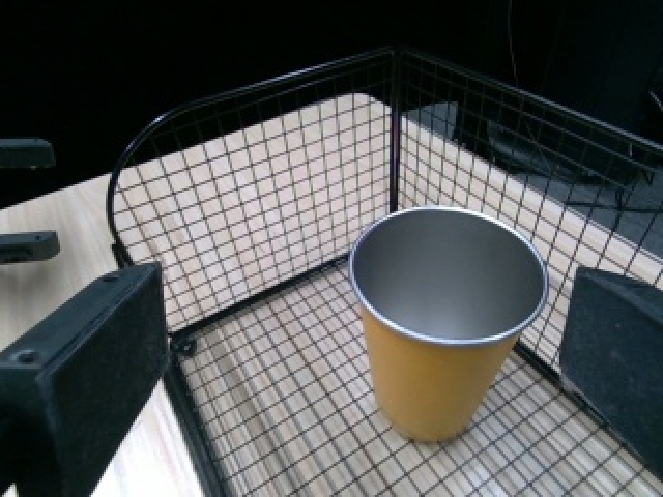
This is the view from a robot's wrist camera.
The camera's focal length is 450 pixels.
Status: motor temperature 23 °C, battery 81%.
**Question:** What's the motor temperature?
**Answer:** The motor temperature is 23 °C.

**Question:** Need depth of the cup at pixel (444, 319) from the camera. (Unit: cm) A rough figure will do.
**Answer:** About 27 cm from the camera.

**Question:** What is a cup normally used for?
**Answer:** Holding drinks.

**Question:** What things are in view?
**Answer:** A cup, a wire basket, a wood-grain surface and dark gripper parts are in view.

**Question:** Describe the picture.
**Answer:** A yellow-orange cup with a silvery interior stands in a black wire basket on a light wood-grain surface, with dark gripper fingers at the edges.

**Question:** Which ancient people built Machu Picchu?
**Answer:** The Inca built Machu Picchu.

